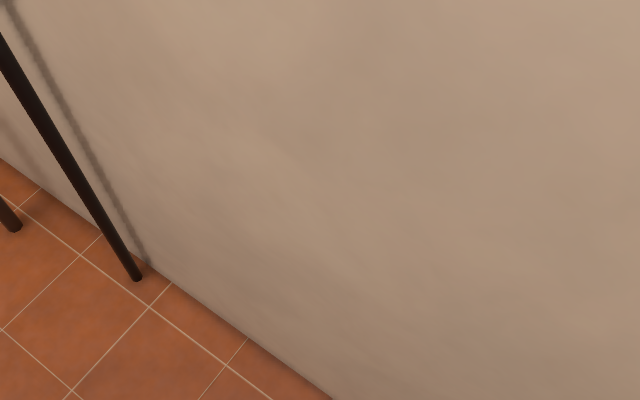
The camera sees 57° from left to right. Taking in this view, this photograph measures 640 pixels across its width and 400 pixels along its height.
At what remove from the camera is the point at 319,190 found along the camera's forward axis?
80.4cm

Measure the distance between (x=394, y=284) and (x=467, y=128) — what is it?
1.248 feet

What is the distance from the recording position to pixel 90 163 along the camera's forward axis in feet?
4.63

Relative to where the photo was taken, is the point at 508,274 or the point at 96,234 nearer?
the point at 508,274

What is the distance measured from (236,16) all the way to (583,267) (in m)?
0.44

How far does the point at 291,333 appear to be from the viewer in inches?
55.35

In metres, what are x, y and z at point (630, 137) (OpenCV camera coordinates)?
(0.231, -0.047, 0.443)

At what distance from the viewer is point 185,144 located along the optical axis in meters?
0.97

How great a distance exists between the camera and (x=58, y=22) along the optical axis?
93.3 centimetres

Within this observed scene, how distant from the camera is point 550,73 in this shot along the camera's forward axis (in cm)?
44.6

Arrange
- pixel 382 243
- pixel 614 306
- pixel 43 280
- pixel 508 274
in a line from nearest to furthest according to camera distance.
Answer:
pixel 614 306 < pixel 508 274 < pixel 382 243 < pixel 43 280

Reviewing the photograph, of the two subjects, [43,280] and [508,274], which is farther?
[43,280]

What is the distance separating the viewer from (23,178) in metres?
2.02

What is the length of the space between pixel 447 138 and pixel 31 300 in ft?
5.26

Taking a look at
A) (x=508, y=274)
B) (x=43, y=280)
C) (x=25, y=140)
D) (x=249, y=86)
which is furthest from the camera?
(x=43, y=280)

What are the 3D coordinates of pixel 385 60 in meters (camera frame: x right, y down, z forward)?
(0.060, -0.128, 0.544)

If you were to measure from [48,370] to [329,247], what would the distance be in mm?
1152

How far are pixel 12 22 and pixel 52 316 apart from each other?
991 millimetres

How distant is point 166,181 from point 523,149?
0.81 metres

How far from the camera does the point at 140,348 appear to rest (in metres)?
1.70

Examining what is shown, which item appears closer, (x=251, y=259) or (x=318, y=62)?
(x=318, y=62)

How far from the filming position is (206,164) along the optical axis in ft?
3.22

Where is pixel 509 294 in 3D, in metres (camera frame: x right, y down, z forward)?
(0.223, 0.111, 0.701)
